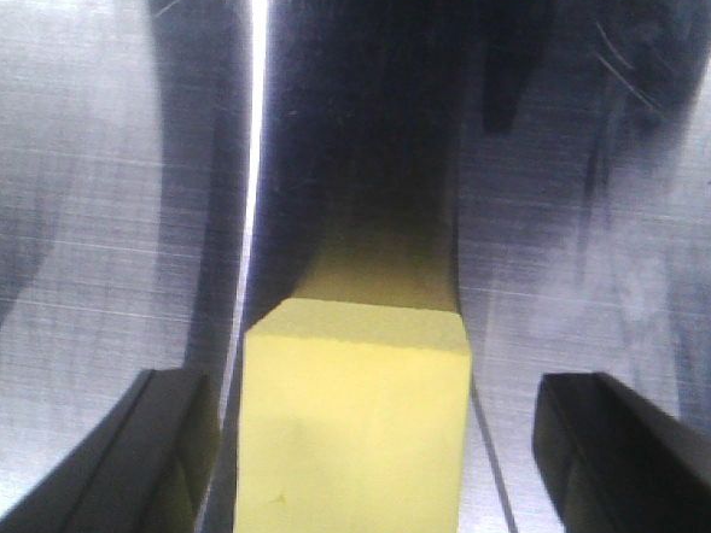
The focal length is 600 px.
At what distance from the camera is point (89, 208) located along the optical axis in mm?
208

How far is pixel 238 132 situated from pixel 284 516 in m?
0.120

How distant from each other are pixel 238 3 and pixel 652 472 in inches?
7.00

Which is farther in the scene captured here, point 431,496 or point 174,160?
point 174,160

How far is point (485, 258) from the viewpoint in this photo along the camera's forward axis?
0.646ft

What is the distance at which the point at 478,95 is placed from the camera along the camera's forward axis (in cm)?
19.0

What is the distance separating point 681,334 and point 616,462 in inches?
4.94

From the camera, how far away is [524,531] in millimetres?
206

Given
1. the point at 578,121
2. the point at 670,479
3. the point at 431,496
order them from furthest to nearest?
the point at 578,121
the point at 431,496
the point at 670,479

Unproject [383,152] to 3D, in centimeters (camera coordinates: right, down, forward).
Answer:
(0.9, -3.8, 19.6)

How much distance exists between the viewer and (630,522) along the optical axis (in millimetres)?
75

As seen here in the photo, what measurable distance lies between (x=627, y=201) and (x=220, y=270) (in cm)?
13.6

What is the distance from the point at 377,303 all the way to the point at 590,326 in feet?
0.230

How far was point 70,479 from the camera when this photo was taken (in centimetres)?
7.9

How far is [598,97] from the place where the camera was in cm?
18.6

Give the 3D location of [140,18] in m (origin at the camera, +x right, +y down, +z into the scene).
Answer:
(-0.071, -0.082, 0.198)

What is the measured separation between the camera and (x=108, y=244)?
8.25 inches

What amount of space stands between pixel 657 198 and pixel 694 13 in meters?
0.057

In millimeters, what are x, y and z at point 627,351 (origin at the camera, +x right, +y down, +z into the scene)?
(88, 28, 195)

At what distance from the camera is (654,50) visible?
0.600 feet

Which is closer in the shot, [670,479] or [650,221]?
[670,479]

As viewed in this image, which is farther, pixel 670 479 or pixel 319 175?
pixel 319 175

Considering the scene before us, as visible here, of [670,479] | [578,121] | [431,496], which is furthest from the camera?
[578,121]
